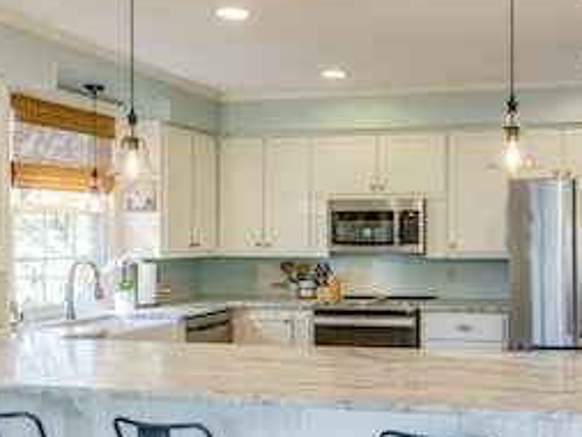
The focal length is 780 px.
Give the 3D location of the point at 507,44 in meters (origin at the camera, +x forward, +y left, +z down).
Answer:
(4.01, -1.14, -0.92)

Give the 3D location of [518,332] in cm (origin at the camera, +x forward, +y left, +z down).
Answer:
(447, -135, 68)

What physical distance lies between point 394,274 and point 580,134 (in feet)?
5.49

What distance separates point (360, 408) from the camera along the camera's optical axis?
2194 mm

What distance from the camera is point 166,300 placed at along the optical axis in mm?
5582

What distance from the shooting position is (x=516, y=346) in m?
4.49

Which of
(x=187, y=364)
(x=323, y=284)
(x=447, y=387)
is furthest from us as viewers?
(x=323, y=284)

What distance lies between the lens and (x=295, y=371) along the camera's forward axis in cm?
268

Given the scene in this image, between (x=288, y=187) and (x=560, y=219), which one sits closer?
(x=560, y=219)

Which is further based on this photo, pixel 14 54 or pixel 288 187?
pixel 288 187

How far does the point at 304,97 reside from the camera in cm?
553

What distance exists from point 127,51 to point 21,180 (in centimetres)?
89

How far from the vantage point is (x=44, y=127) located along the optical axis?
4.60m

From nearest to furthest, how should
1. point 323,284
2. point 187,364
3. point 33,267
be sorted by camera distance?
point 187,364 < point 33,267 < point 323,284

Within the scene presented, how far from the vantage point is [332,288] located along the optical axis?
18.1ft

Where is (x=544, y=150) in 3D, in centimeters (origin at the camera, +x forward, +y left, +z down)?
(487, -164, -44)

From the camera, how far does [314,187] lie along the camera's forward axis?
5.53 m

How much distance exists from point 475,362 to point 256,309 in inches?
111

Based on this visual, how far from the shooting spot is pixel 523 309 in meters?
4.45

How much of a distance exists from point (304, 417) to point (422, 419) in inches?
15.9

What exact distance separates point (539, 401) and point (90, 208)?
3.56 metres

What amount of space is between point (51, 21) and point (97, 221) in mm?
1584

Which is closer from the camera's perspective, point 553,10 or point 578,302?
point 553,10
